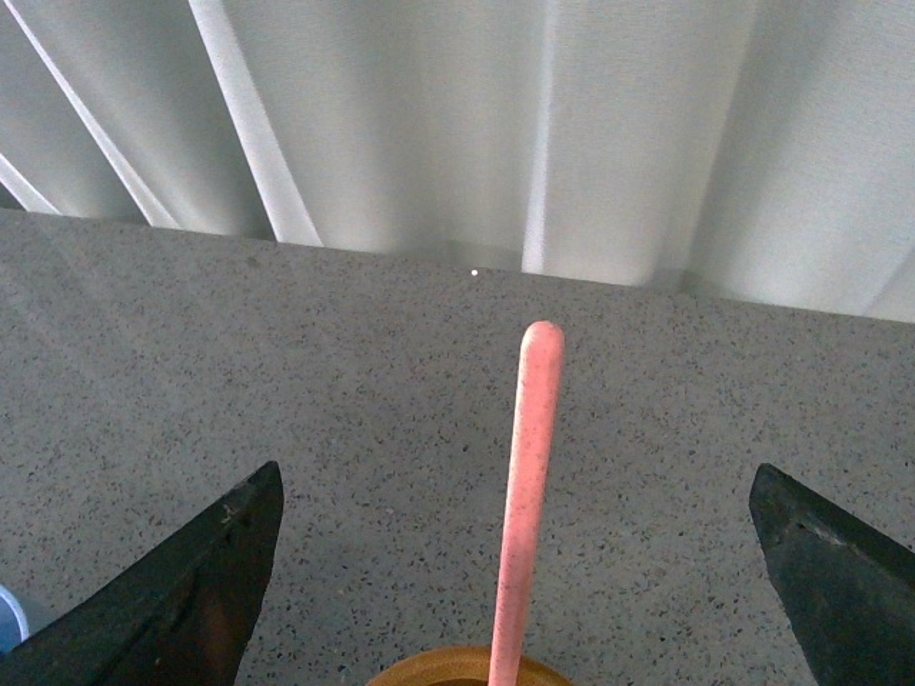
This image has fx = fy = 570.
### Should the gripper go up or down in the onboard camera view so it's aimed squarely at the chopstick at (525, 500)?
down

